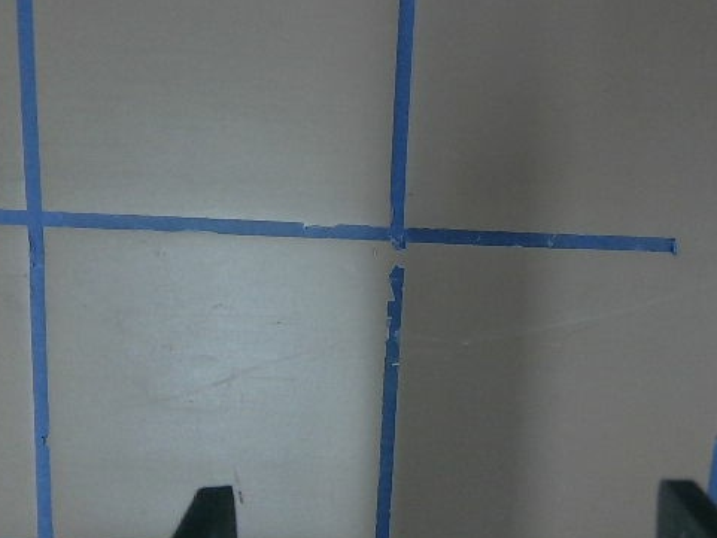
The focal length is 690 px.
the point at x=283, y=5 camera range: 438 mm
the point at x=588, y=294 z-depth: 472 mm
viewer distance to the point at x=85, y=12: 440 mm
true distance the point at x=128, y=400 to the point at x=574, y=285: 319 mm
